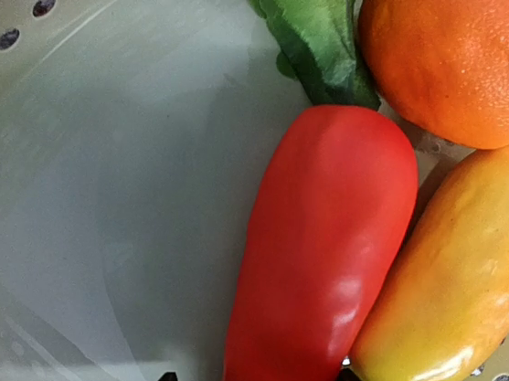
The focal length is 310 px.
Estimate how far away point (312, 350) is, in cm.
7.2
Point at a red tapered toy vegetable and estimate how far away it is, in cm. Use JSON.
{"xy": [330, 216], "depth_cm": 6.9}
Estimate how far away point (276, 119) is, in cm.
10.2
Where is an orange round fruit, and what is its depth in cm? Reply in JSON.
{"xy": [461, 68], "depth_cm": 5.9}
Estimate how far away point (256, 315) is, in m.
0.079
